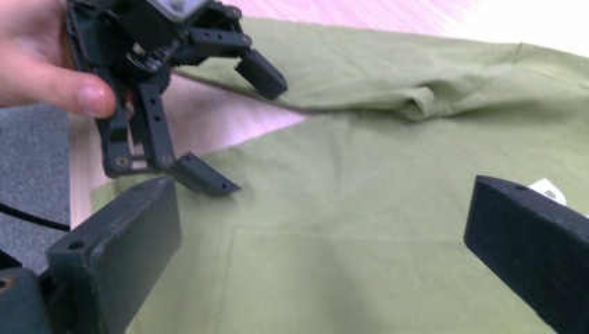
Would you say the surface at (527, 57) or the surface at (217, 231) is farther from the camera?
surface at (527, 57)
